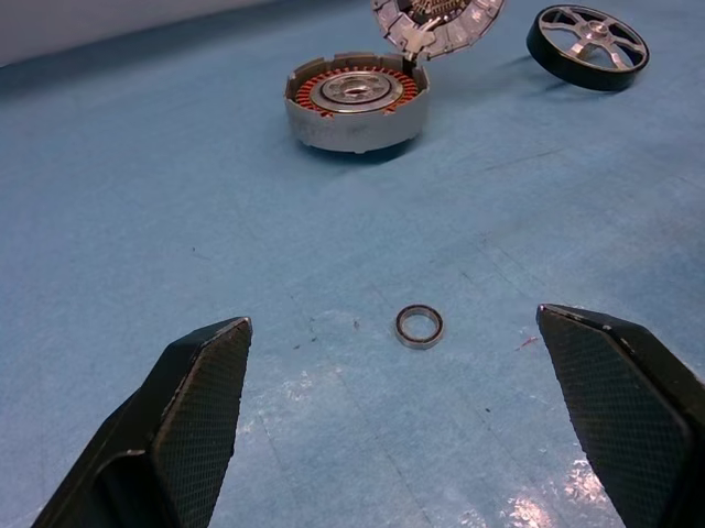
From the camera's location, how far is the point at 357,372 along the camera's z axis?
0.166 m

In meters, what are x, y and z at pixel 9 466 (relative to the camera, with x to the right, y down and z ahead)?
(-0.119, 0.070, 0.149)

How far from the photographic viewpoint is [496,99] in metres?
0.294

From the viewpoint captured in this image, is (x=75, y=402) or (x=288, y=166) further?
(x=288, y=166)

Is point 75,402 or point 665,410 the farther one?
point 75,402

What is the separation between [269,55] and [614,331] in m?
0.349

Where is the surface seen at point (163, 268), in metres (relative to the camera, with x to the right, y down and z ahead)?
(-0.090, 0.001, 0.206)

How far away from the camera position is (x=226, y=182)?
0.812 ft

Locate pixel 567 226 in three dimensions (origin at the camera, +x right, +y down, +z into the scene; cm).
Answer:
(10.6, -2.0, 21.5)

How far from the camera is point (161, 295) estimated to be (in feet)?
0.641

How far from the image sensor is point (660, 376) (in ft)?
0.221

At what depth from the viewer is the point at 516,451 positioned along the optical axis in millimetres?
145

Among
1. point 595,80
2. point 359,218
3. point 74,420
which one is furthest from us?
point 595,80

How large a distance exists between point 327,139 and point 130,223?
11.7 centimetres

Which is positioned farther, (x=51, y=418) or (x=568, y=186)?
(x=568, y=186)

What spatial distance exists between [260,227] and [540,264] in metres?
0.136

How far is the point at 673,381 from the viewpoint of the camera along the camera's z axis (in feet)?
0.218

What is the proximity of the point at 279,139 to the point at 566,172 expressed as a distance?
0.171 metres

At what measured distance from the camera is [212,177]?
9.85 inches

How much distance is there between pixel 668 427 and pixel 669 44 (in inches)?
15.71

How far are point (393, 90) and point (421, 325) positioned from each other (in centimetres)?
15.3

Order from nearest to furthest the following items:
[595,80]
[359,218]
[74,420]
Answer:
[74,420], [359,218], [595,80]

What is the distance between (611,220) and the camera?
0.712ft
